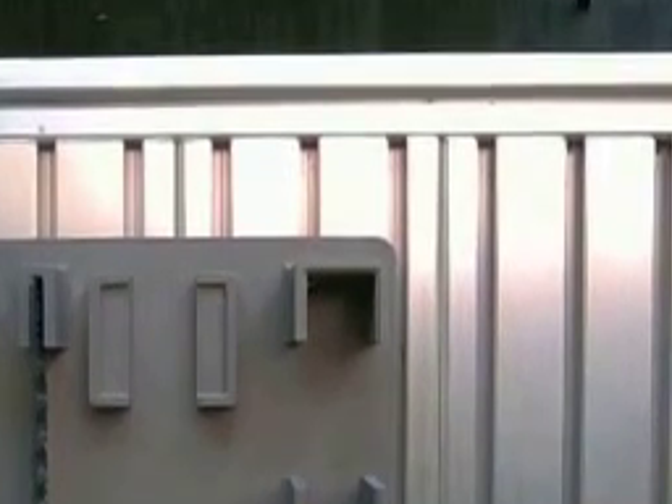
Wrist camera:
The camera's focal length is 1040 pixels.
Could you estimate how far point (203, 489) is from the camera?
Relative to the camera, point (203, 489) sits at a depth of 45.0 centimetres.

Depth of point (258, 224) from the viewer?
In this image, the depth of point (258, 224) is roughly 47.4 centimetres.

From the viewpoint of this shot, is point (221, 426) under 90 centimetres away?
yes

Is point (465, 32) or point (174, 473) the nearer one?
Of point (465, 32) and point (174, 473), the one in front from the camera's view is point (174, 473).

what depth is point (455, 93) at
From the viewpoint of this photo, point (455, 93) is 49.1 centimetres away.

